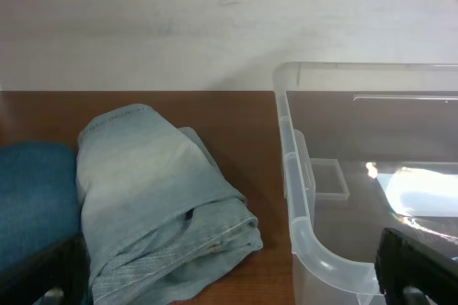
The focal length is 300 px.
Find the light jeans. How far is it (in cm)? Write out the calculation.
Pixel: (170, 222)
Endpoints: (82, 213), (237, 191)
Size in the image = sqrt((237 - 82)^2 + (213 - 191)^2) = 157 px
Physical size: about 14.9 cm
Distance from the camera = focal length * physical size / size in the image = 300 * 14.9 / 157 = 28.5 cm
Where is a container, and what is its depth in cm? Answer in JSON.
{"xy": [405, 134], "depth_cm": 37.8}
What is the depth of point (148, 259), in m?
0.240
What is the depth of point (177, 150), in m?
0.343
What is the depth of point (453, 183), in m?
0.362
